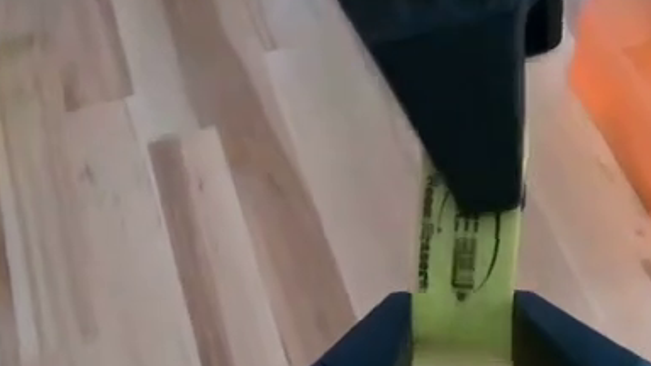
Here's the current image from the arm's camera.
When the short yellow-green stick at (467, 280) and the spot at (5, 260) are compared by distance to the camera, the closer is the short yellow-green stick at (467, 280).
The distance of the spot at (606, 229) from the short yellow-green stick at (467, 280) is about 10.9 inches.
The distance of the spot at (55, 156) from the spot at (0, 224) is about 2.0 inches.
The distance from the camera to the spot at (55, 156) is 14.8 inches.
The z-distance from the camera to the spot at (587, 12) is 13.2 inches.
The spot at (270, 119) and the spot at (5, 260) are 6.8 inches apart.
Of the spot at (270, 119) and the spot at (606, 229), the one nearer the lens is the spot at (606, 229).
